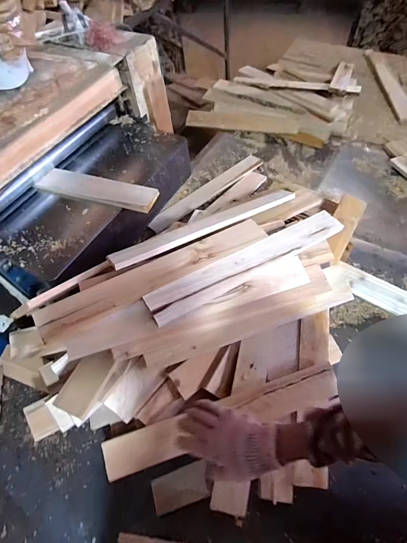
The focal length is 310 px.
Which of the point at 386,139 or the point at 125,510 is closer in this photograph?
the point at 125,510

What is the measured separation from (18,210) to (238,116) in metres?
0.951

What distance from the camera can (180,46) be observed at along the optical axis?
7.076 ft

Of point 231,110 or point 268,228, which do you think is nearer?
point 268,228

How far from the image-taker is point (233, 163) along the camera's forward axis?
1.190m

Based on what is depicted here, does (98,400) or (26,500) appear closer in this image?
(98,400)

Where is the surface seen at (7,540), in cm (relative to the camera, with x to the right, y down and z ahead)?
(-39.0, 53.4, 62.1)

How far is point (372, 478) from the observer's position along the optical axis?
613mm

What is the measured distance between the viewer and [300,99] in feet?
3.950

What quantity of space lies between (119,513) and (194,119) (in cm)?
137.1

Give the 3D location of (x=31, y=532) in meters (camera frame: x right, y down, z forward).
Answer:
(-0.344, 0.523, 0.626)

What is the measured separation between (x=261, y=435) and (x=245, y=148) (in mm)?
1048

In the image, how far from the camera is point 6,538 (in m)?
0.623

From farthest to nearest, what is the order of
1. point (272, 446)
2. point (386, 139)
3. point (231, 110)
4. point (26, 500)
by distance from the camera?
point (231, 110), point (386, 139), point (26, 500), point (272, 446)

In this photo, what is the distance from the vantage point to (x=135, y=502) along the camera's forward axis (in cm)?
61.1

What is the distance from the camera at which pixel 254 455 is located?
1.619 feet

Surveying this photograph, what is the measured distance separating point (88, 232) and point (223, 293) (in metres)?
0.340

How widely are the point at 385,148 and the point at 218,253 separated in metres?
0.893

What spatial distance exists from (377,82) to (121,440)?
1.595 meters

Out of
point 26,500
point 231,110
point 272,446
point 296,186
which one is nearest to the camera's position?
point 272,446

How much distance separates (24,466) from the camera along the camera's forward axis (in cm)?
69.3

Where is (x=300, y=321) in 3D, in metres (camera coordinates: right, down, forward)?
(0.222, 0.114, 0.713)

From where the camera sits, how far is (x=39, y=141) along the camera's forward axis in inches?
27.81
